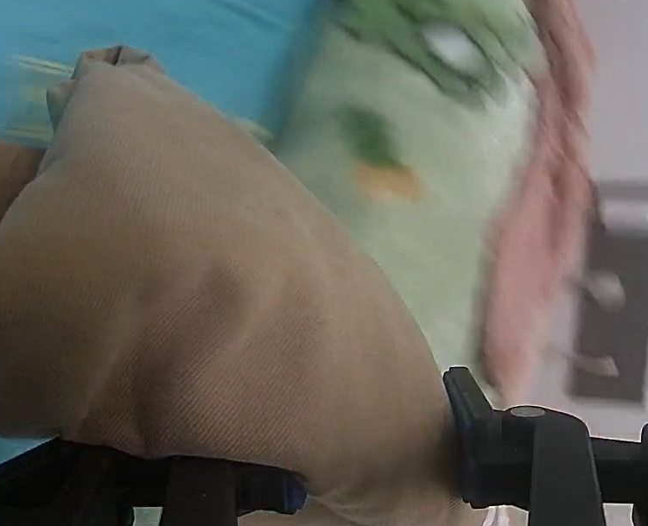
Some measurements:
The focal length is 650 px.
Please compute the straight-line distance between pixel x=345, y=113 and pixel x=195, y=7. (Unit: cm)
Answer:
14.7
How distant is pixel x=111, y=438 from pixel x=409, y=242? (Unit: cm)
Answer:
36.7
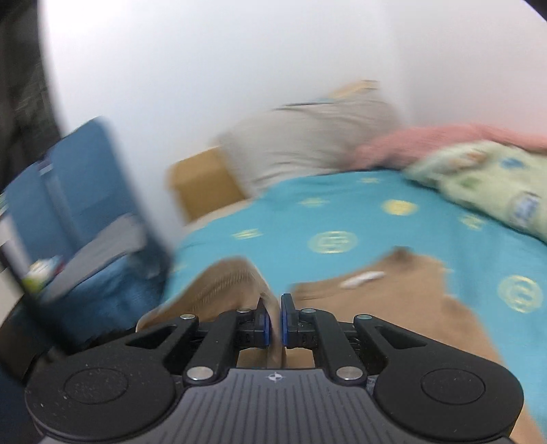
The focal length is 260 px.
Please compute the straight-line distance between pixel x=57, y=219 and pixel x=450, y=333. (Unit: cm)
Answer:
134.1
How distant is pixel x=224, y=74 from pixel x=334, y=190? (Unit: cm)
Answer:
61.3
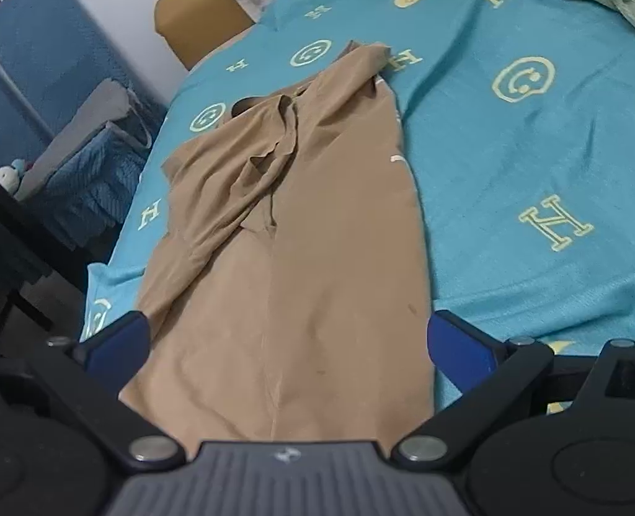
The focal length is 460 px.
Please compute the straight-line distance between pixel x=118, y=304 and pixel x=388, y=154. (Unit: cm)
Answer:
34.4
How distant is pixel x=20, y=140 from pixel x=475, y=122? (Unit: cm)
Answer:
148.5
